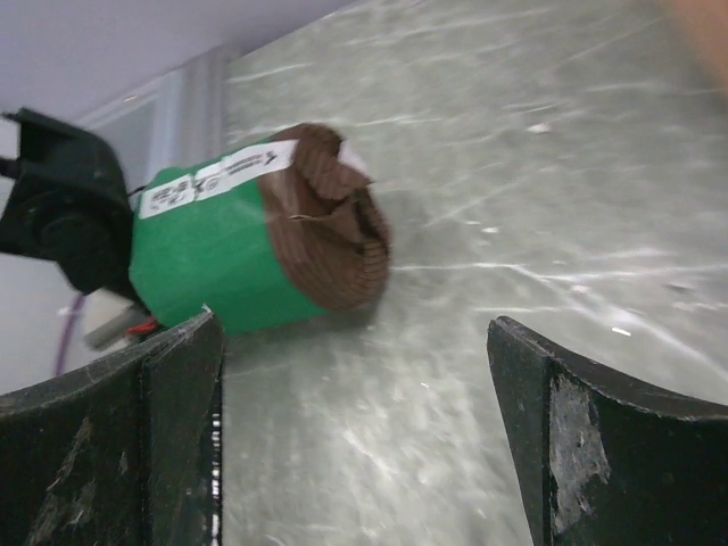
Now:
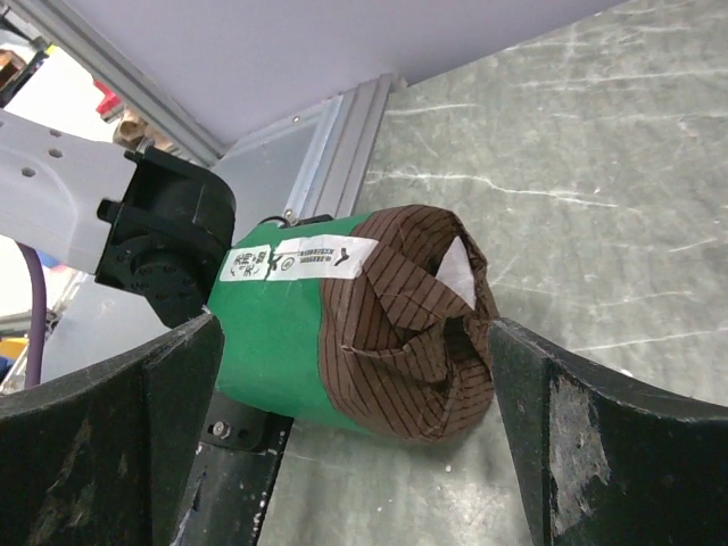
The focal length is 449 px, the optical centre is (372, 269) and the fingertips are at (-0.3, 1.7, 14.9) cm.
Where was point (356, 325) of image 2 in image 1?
[297, 201]
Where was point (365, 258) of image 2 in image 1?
[293, 152]
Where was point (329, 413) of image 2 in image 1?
[278, 294]
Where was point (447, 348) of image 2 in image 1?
[355, 222]
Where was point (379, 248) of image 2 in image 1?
[300, 143]
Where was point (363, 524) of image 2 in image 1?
[315, 394]
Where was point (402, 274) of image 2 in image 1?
[319, 161]
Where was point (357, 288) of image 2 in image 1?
[291, 174]
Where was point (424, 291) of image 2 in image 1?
[337, 171]
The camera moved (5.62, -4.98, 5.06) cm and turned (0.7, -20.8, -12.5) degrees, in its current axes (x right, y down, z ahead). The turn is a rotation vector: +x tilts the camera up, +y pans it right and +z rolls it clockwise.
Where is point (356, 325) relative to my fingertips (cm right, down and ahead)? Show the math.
In image 1: (297, 201)
Lens distortion: small
With the camera's turn undone = (297, 201) rotated by (-0.7, 20.8, 12.5) degrees = (477, 209)
Disparity in x = 477 - 356 = 121 px
Pixels from centre = 477 - 372 = 105 px
Depth = (focal length * move right - pixels from centre * move ahead) / disparity = (449 * 5.62 - 105 * 5.06) / 121 = (2523.38 - 531.3) / 121 = 1992.08 / 121 = 16.5 cm
Right of the camera = (x - centre x) * depth / focal length = (356 - 372) * 16.5 / 449 = -0.6 cm
Down from the camera = (y - centre y) * depth / focal length = (325 - 269) * 16.5 / 449 = 2.1 cm
Offset = (right, down, depth) - fingertips = (-0.6, 2.1, 16.5) - (-0.3, 1.7, 14.9) = (-0.3, 0.4, 1.6) cm
If I closed now, would that point be between the fingertips? maybe
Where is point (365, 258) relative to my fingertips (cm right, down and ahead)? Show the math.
In image 1: (293, 152)
Lens distortion: small
With the camera's turn undone = (293, 152) rotated by (-0.7, 20.8, 12.5) degrees = (484, 160)
Disparity in x = 484 - 365 = 119 px
Pixels from centre = 484 - 372 = 112 px
Depth = (focal length * move right - pixels from centre * move ahead) / disparity = (449 * 5.62 - 112 * 5.06) / 119 = (2523.38 - 566.72) / 119 = 1956.66 / 119 = 16.4 cm
Right of the camera = (x - centre x) * depth / focal length = (365 - 372) * 16.4 / 449 = -0.3 cm
Down from the camera = (y - centre y) * depth / focal length = (258 - 269) * 16.4 / 449 = -0.4 cm
Offset = (right, down, depth) - fingertips = (-0.3, -0.4, 16.4) - (-0.3, 1.7, 14.9) = (0.0, -2.1, 1.5) cm
If I closed now, would that point be between the fingertips? no
